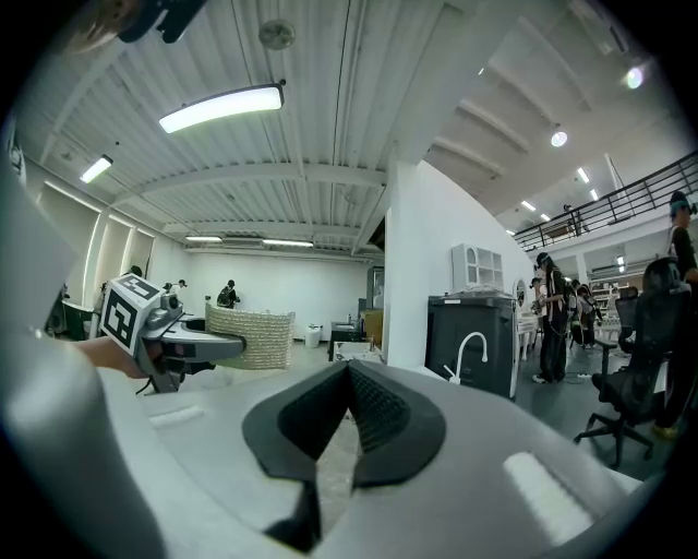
Q1. Note to self: check how much farther the surface at (x=484, y=219) is from the camera than the surface at (x=347, y=177). Report lengths in m.
A1. 0.82 m.

Q2. Figure out the depth difference between the surface at (x=374, y=326) and the closer surface at (x=436, y=307)
Report lengths in m.
A2. 1.06 m.

Q3. For the surface at (x=421, y=138) and the surface at (x=435, y=270), whose distance to the camera is larger?
A3. The surface at (x=435, y=270).

